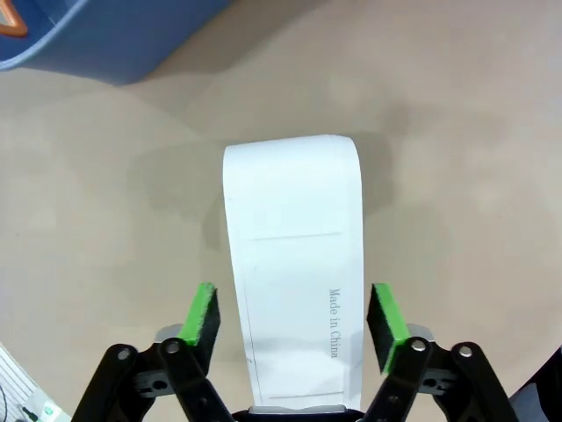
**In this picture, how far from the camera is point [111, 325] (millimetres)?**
It's roughly 182mm from the lens.

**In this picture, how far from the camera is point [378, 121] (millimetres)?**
It's roughly 164mm from the lens.

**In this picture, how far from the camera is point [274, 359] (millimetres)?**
It's roughly 109mm from the lens.

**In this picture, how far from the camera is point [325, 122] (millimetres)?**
It's roughly 164mm from the lens.

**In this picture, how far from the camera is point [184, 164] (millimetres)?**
It's roughly 166mm from the lens.

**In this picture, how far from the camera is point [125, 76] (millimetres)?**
It's roughly 140mm from the lens.

